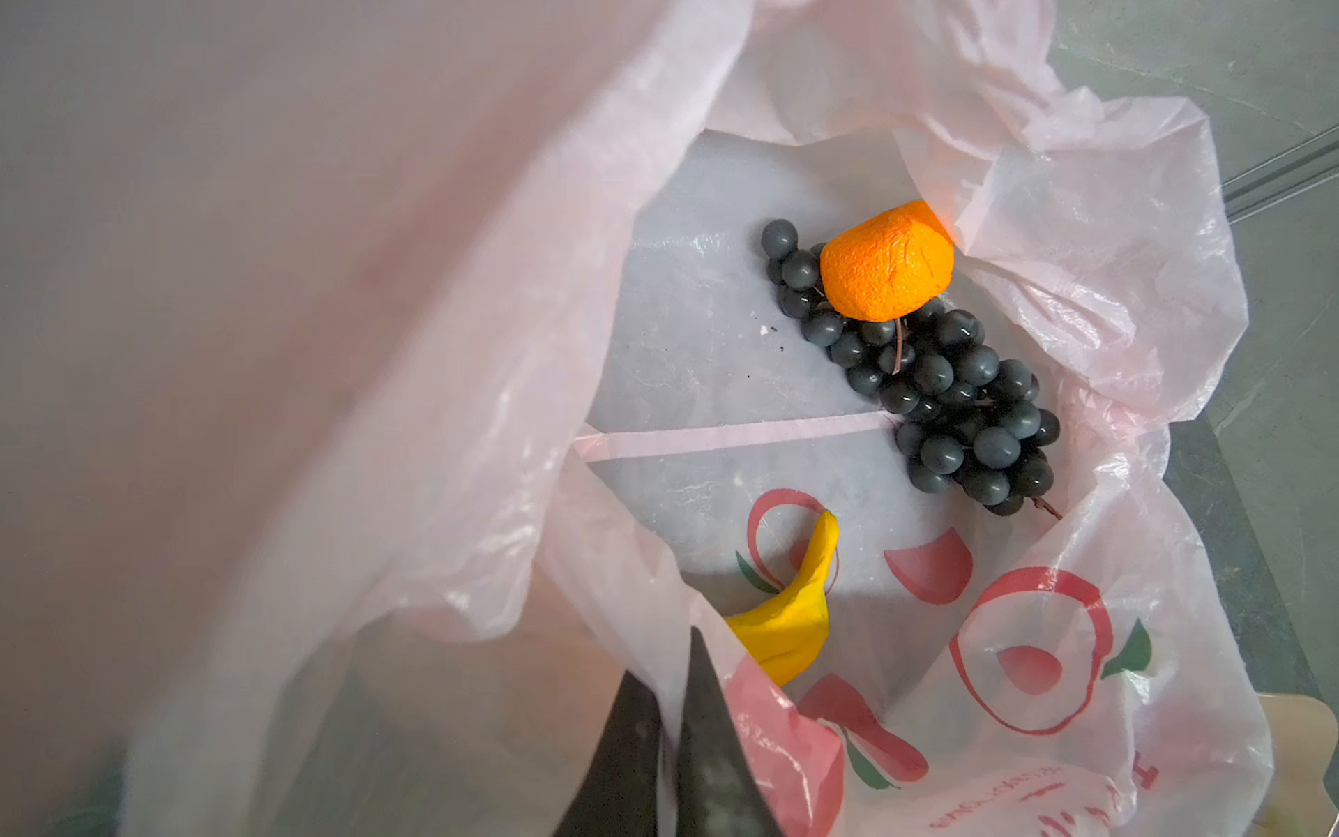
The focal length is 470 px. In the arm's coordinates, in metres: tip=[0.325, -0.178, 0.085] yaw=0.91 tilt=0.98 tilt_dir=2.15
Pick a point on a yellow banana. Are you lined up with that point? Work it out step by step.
Yellow banana: pixel (783, 629)
Where the gripper would land if it went straight down: (560, 663)
Gap right in the image ≈ 0.079 m
Gap up in the image ≈ 0.009 m
Image right, in the arm's axes = (cos(yaw), sin(yaw)) = (cos(0.91), sin(0.91)) = (0.614, 0.790)
Image up, in the arm's axes = (-sin(yaw), cos(yaw)) = (-0.790, 0.614)
Move = gap right · image right + gap up · image up = 0.079 · (0.614, 0.790) + 0.009 · (-0.790, 0.614) = (0.041, 0.068) m
Goal = tip + move = (0.325, -0.178) + (0.041, 0.068) = (0.366, -0.110) m
Length of the move = √(0.041² + 0.068²) = 0.079 m
Lined up (within 0.02 m)? 0.079 ≥ 0.02, so no
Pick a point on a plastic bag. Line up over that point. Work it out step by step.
Plastic bag: pixel (1025, 692)
Where the gripper would land if it went straight down: (560, 663)
Gap right in the image ≈ 0.160 m
Gap up in the image ≈ -0.011 m
Image right, in the arm's axes = (cos(yaw), sin(yaw)) = (cos(0.91), sin(0.91)) = (0.614, 0.790)
Image up, in the arm's axes = (-sin(yaw), cos(yaw)) = (-0.790, 0.614)
Move = gap right · image right + gap up · image up = 0.160 · (0.614, 0.790) + (-0.011) · (-0.790, 0.614) = (0.107, 0.120) m
Goal = tip + move = (0.325, -0.178) + (0.107, 0.120) = (0.432, -0.058) m
Length of the move = √(0.107² + 0.120²) = 0.161 m
Lined up before moving (within 0.02 m)? 0.161 ≥ 0.02, so no
